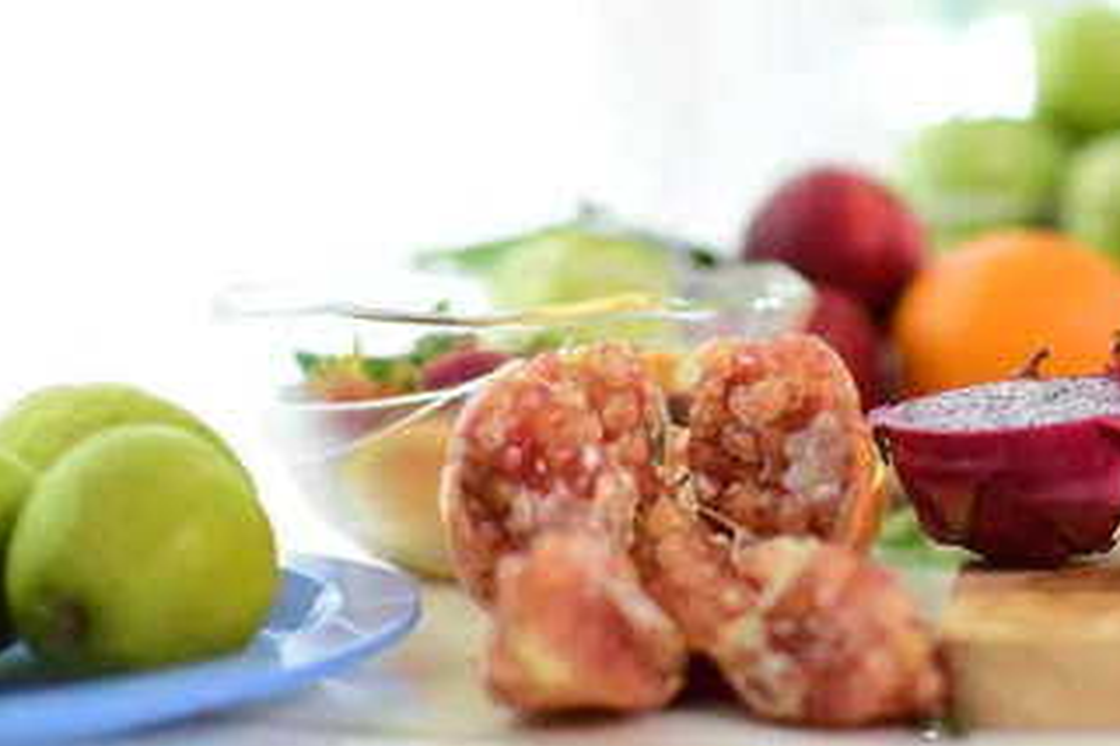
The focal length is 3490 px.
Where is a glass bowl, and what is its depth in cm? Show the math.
Location: (425, 373)
Edges: (257, 415), (810, 288)
Apparent span = √((810 − 257)² + (415 − 288)²) = 567 px
Physical span ≈ 17.2 cm
Distance = focal length × physical span ÷ apparent span = 3490 × 17.2 ÷ 567 = 105.9 cm
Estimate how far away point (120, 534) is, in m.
0.88
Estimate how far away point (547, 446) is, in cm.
92.6
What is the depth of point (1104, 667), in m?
0.90
